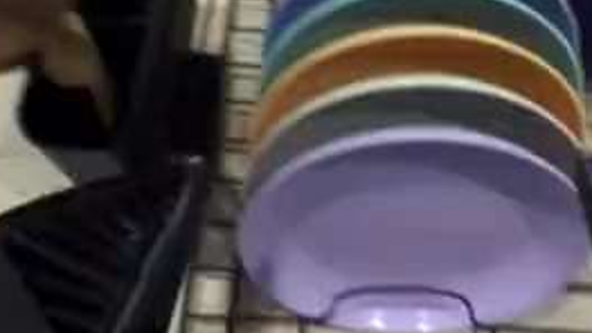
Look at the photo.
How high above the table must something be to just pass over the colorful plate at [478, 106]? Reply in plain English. Its top is 0.171 meters up.
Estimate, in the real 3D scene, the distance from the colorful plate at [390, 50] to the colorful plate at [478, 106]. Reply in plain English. The distance is about 0.048 meters.
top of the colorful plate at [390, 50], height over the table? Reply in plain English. It reaches 0.169 meters.
